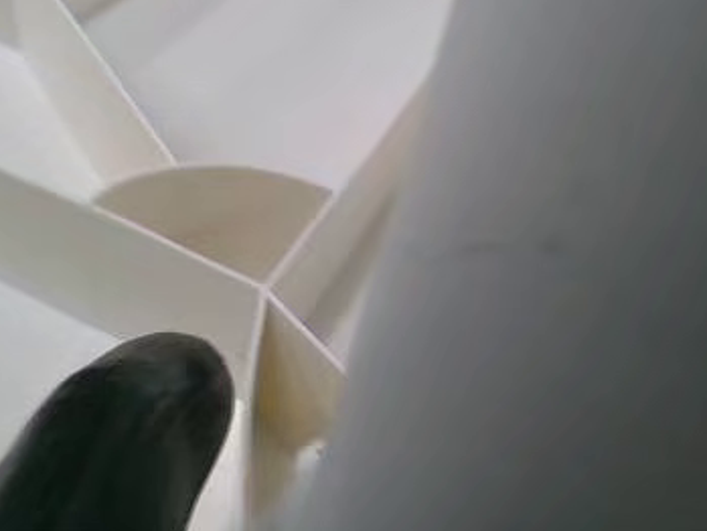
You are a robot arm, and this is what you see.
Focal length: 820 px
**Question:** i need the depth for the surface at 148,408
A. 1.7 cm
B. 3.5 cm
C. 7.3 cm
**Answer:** C

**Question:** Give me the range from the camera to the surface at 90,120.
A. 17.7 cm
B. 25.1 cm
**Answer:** A

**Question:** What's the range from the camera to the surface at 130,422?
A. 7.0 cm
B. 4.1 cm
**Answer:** A

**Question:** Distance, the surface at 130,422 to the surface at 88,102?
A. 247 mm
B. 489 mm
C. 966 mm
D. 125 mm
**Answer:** D

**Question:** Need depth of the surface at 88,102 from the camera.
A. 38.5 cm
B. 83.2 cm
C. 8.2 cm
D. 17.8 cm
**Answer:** D

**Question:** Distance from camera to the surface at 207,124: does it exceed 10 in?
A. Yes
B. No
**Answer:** B

